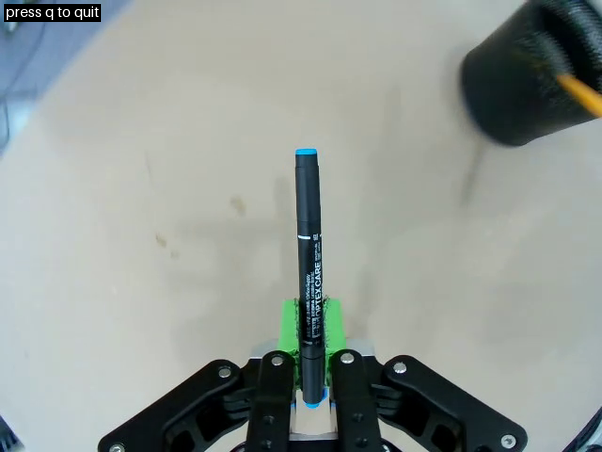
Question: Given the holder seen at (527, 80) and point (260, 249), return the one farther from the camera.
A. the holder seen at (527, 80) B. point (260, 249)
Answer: B

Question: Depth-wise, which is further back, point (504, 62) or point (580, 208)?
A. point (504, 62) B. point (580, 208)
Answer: B

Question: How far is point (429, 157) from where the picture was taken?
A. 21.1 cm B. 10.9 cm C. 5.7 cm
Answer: A

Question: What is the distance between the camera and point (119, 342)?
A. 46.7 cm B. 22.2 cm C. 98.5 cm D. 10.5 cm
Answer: B

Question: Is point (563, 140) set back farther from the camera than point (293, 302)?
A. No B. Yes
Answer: B

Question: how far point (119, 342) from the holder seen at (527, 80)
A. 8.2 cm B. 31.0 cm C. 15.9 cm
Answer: B

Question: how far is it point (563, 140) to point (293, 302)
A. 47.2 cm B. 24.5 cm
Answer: B

